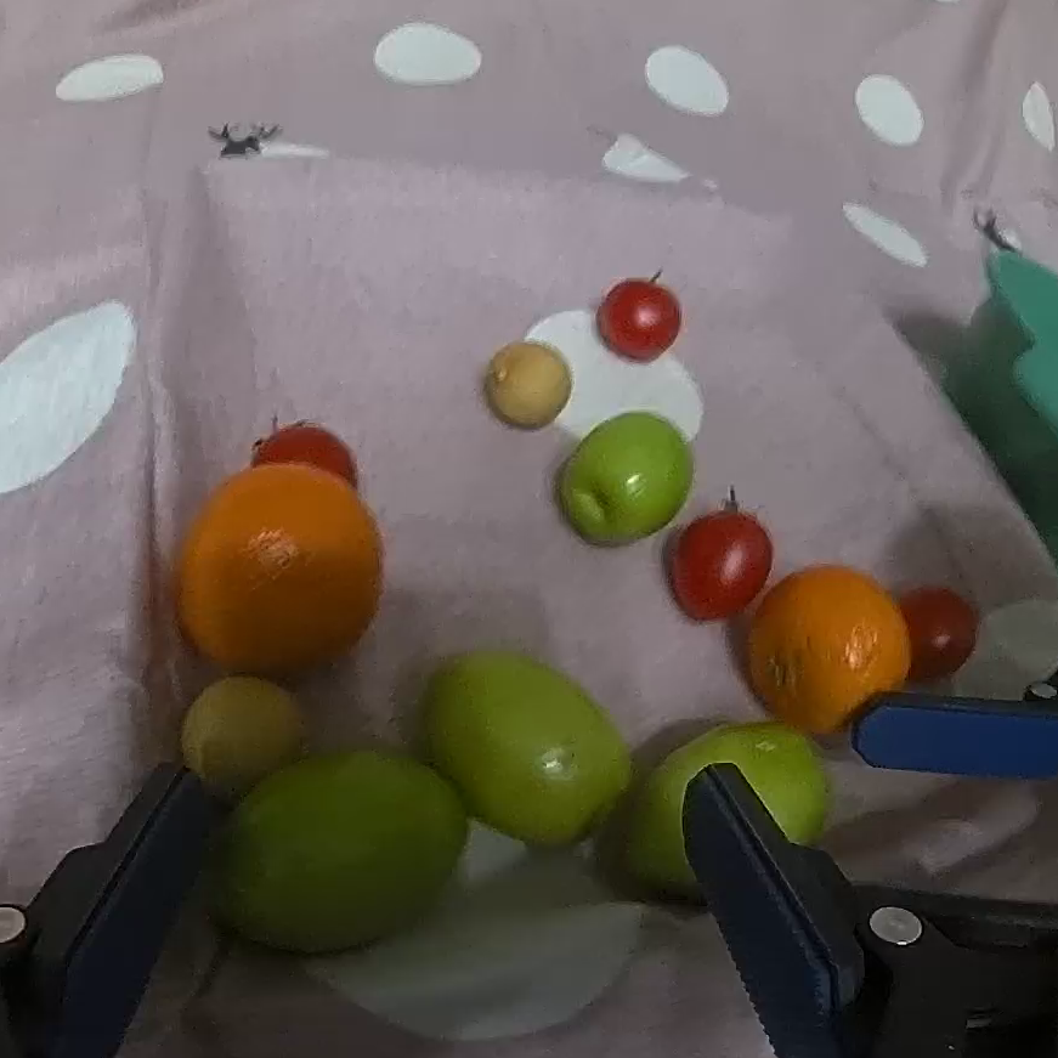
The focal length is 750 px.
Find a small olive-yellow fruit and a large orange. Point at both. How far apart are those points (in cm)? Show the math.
Small olive-yellow fruit: pixel (243, 734), depth ≈ 13.7 cm
Large orange: pixel (279, 564), depth ≈ 14.3 cm
Difference in the image plane ≈ 3.3 cm
Depth difference = 14.3 - 13.7 = 0.6 cm
Straight-line distance = √(difference in the image plane² + depth difference²) = √(3.3² + 0.6²) = 3.4 cm
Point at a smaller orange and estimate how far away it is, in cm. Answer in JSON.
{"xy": [826, 649], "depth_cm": 16.3}
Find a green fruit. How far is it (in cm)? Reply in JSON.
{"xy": [337, 849], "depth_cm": 11.5}
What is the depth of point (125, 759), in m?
0.124
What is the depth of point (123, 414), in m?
0.169
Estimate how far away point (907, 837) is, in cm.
13.9
